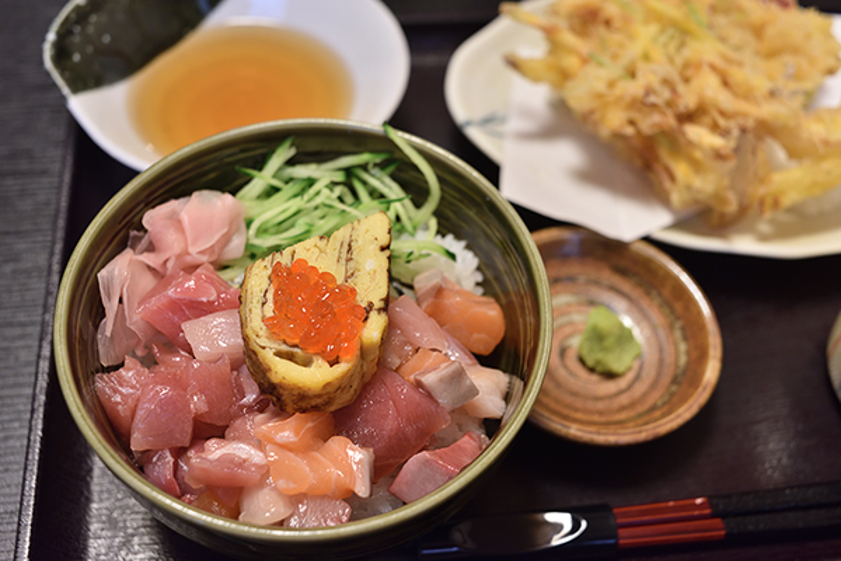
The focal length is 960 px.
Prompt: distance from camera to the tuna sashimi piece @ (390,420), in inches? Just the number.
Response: 11.5

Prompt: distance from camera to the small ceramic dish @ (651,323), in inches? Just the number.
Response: 16.3

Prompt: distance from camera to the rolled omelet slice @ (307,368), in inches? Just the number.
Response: 10.8

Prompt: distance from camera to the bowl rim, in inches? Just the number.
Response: 10.3

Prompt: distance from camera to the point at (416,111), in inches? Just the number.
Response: 19.0

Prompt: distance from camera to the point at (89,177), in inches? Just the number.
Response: 16.8

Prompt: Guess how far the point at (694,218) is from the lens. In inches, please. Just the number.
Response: 17.5

